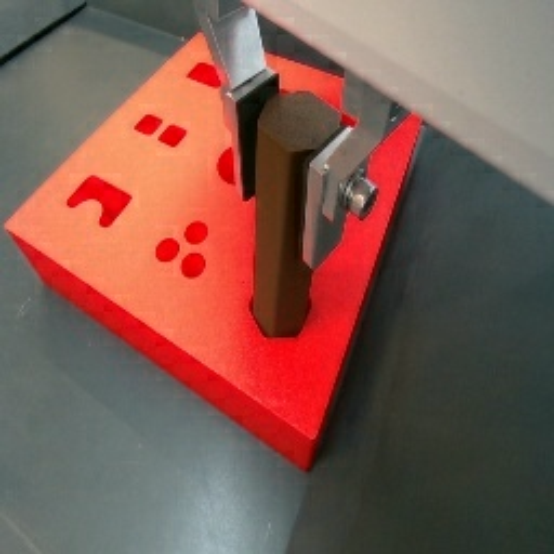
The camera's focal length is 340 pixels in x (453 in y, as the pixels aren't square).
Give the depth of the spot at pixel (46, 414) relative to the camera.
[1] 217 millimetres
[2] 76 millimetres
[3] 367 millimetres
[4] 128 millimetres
[1] 217 millimetres
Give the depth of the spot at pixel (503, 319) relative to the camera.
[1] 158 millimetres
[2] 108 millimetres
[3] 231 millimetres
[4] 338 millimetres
[1] 158 millimetres
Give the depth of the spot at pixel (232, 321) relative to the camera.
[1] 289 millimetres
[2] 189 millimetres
[2] 189 millimetres
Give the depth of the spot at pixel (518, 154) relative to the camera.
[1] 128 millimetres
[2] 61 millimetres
[2] 61 millimetres
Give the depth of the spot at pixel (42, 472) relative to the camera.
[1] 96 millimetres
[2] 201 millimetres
[2] 201 millimetres
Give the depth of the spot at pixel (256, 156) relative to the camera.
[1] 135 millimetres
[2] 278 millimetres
[1] 135 millimetres
